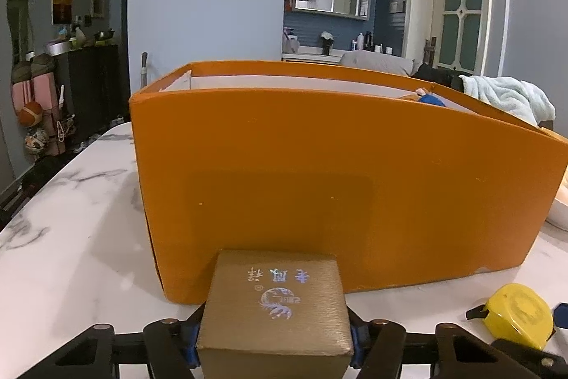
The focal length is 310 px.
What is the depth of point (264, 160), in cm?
12.5
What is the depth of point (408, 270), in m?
0.181
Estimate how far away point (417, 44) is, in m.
1.531
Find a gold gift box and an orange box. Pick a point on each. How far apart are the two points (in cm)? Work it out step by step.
Gold gift box: at (275, 327), depth ≈ 10.6 cm
Orange box: at (255, 155), depth ≈ 12.3 cm
Gap across the image ≈ 6.5 cm
Depth gap = 12.3 − 10.6 = 1.7 cm
Total distance = √(gap across the image² + depth gap²) = √(6.5² + 1.7²) = 6.7 cm
